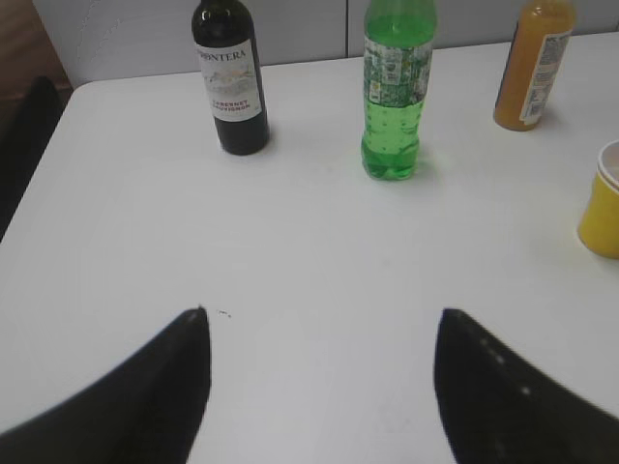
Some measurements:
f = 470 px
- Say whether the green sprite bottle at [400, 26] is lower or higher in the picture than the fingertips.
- In the picture, the green sprite bottle at [400, 26] appears higher than the fingertips.
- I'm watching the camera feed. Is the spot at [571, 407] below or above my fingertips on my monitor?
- The spot at [571, 407] appears below the fingertips in the 2D image.
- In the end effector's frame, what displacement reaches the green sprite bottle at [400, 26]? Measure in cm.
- 6.4 cm to the right, 8.2 cm up and 29.3 cm forward to reach the green sprite bottle.
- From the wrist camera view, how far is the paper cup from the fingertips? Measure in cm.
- Around 37.0 cm to the paper cup.
